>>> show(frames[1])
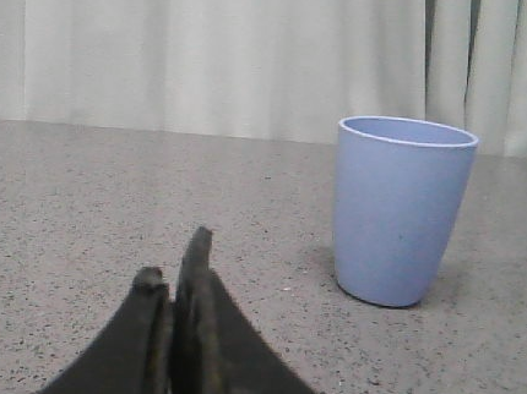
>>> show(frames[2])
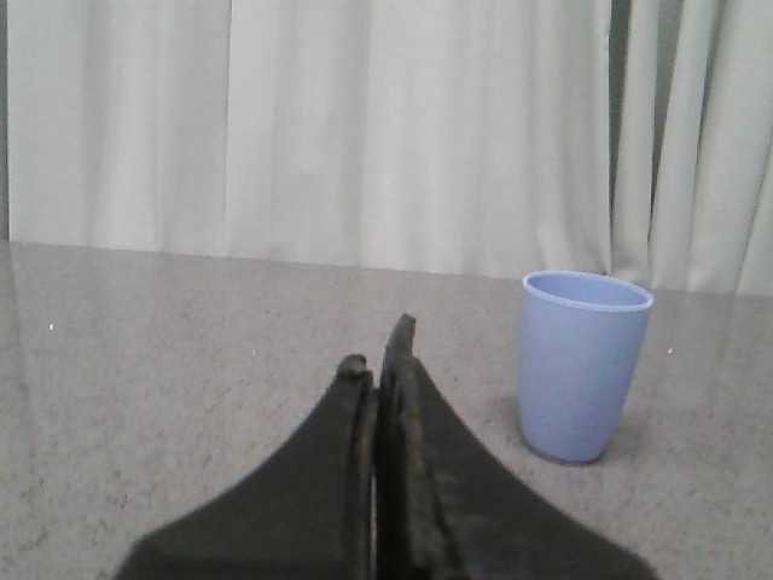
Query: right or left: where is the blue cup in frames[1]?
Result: right
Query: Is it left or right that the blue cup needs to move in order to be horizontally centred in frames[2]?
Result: left
